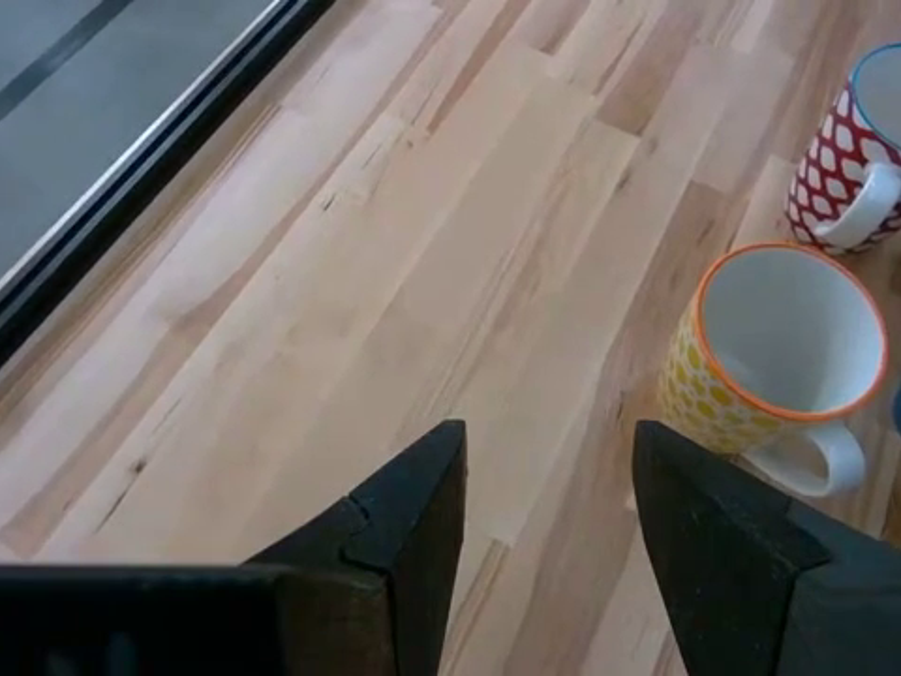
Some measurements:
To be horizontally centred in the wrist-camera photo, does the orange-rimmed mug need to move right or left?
left
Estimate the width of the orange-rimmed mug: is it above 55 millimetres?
Yes.
